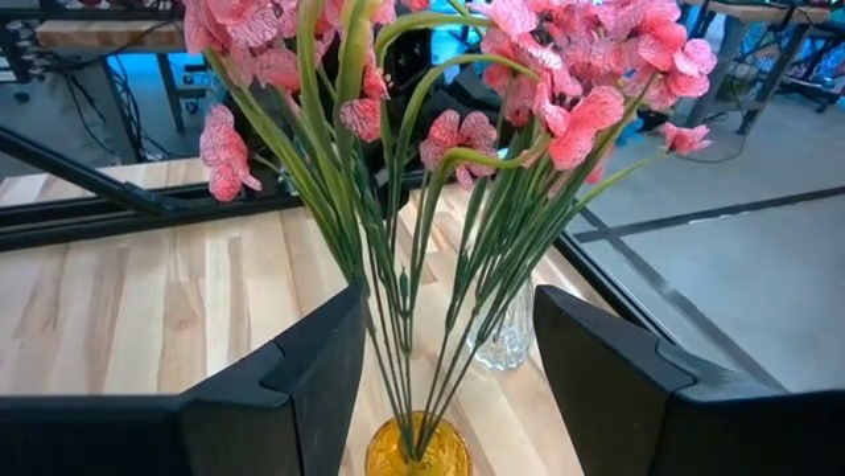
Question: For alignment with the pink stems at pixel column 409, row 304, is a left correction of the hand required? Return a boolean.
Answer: true

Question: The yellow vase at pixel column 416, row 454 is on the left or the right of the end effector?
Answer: left

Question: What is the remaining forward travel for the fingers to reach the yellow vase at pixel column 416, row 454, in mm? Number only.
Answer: 107

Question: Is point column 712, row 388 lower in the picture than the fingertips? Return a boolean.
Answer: true

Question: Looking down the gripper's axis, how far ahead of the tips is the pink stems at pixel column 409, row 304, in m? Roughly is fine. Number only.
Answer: 0.10

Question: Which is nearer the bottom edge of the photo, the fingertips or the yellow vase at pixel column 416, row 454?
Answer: the yellow vase at pixel column 416, row 454

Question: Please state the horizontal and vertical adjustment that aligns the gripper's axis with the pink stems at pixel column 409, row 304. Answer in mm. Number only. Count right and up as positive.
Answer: [-16, -56]

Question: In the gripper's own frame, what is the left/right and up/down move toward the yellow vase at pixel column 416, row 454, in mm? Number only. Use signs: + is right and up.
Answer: [-13, -169]

